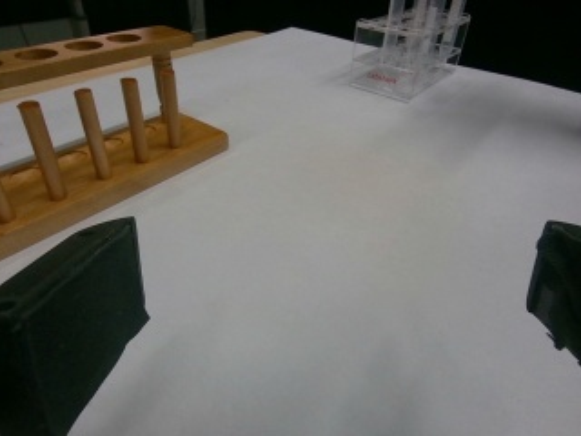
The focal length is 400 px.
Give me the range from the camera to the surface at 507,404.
165 millimetres.
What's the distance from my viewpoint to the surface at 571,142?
379 millimetres.
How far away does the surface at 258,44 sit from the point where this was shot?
603 millimetres.
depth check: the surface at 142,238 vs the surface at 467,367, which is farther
The surface at 142,238.
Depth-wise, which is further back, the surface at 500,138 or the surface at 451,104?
The surface at 451,104.
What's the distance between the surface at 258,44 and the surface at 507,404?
575 millimetres.
